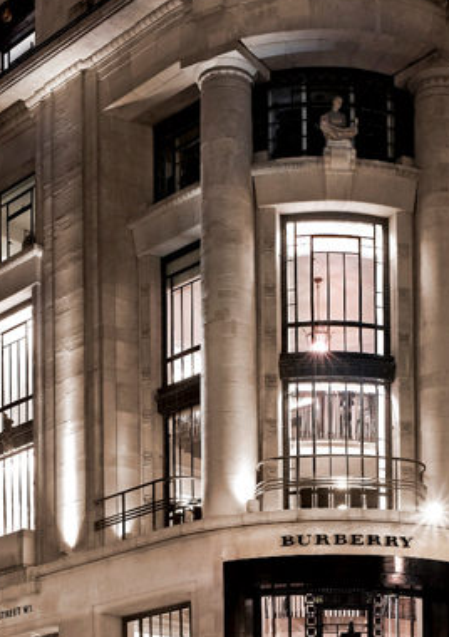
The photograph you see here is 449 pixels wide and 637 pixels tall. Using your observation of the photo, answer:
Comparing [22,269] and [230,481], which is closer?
[230,481]

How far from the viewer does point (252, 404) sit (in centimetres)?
3872

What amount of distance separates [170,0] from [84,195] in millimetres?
5645

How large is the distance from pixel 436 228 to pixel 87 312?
950cm

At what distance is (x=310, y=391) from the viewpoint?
39496 mm

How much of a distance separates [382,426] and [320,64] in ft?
29.2

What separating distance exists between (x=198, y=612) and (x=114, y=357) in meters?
7.84

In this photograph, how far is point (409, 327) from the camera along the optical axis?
3989 centimetres

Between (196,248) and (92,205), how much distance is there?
3.24m

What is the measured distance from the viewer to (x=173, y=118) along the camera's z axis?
1743 inches

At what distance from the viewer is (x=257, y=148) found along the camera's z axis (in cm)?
4125

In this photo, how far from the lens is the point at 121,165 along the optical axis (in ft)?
145

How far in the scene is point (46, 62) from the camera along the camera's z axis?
45.4 metres

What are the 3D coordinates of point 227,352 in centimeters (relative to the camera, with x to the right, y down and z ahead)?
(6, 77, 3870)

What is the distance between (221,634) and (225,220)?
9388mm

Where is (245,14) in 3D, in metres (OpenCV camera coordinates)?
(0.50, -7.15, 40.40)

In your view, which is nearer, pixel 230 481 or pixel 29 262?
pixel 230 481

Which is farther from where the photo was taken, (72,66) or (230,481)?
(72,66)

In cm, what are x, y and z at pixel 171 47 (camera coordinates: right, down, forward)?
(-128, -661, 4209)

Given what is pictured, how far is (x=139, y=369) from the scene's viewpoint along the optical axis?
141 feet

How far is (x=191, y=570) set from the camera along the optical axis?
125 feet
